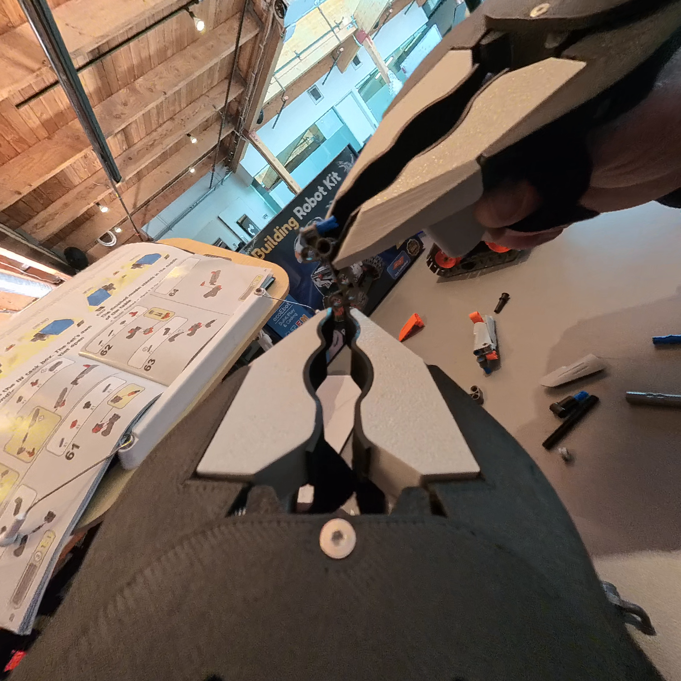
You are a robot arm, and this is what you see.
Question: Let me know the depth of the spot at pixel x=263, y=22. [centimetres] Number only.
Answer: 412.1

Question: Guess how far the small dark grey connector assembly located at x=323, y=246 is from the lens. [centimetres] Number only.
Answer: 12.8

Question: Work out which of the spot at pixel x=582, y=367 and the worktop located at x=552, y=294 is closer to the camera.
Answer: spot at pixel x=582, y=367

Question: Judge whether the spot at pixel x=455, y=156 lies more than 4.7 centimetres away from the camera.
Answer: yep

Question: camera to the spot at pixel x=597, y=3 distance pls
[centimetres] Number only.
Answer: 9.0

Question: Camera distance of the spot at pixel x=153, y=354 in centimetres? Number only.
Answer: 28.1

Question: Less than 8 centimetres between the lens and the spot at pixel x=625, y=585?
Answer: nope

